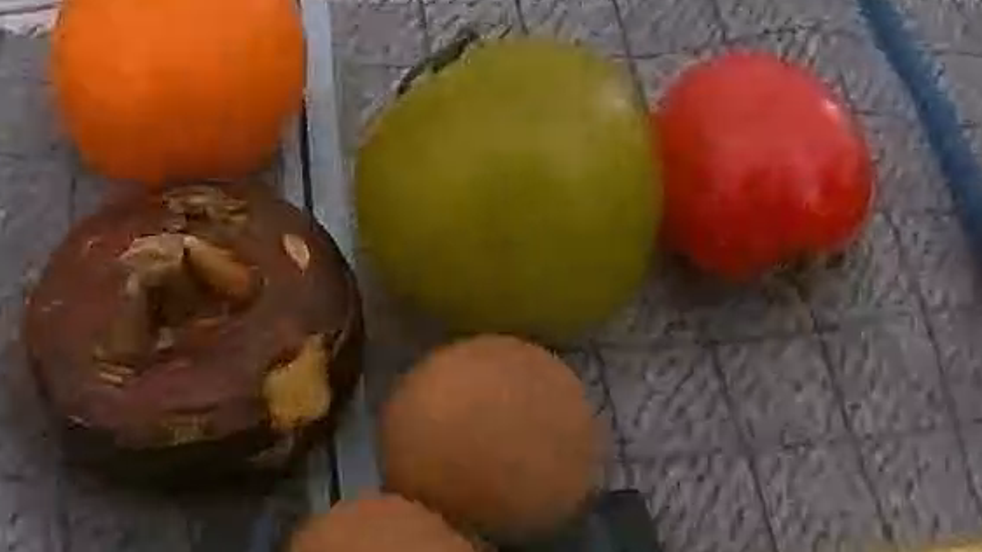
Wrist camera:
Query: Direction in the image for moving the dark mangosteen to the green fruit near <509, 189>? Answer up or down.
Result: Up
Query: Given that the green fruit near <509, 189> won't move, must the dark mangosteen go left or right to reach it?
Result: Right
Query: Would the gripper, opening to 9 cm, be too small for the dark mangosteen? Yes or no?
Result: No
